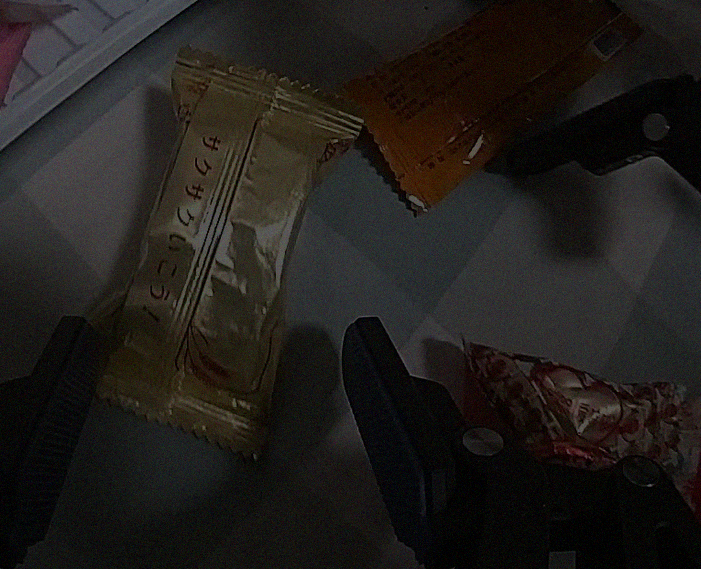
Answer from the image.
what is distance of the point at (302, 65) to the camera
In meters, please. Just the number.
0.164

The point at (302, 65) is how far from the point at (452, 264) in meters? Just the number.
0.074

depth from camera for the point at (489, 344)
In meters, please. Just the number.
0.153

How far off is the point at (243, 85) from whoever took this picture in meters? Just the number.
0.133

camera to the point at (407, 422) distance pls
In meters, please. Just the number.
0.091

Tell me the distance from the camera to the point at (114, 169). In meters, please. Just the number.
0.144

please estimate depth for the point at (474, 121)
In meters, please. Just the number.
0.162

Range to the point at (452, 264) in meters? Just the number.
0.157

